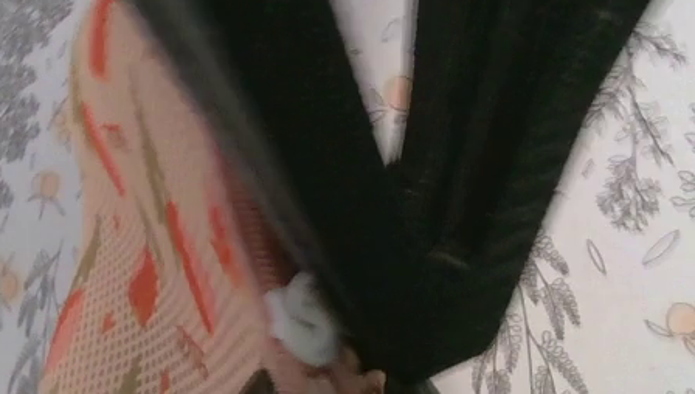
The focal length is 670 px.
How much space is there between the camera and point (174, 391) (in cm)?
15.3

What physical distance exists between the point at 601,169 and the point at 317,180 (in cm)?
17.5

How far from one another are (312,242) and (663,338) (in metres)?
0.17

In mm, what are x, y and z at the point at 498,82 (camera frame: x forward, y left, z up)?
(74, -17, 13)

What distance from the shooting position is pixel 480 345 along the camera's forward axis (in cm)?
8.3

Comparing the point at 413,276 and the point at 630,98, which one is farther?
the point at 630,98

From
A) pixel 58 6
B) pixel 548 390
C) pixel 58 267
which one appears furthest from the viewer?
pixel 58 6

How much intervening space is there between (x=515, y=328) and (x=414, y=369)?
0.15m

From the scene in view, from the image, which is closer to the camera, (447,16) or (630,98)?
(447,16)

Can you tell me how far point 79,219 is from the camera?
0.28m

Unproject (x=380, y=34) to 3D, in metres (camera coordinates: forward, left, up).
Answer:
(0.246, -0.012, 0.060)

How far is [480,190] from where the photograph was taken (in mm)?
76

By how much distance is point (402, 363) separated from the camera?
0.256 ft

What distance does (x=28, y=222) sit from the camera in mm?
292

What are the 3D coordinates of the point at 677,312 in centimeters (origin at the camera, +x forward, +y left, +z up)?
(20.2, -9.7, -3.4)

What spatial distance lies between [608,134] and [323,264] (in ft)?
0.56

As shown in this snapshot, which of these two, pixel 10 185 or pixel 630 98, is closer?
pixel 630 98

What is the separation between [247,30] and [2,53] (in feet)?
1.02

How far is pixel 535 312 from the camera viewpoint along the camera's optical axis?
21.6cm

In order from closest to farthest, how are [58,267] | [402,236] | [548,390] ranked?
[402,236] < [548,390] < [58,267]

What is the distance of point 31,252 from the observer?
11.39 inches

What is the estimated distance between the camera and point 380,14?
247 millimetres
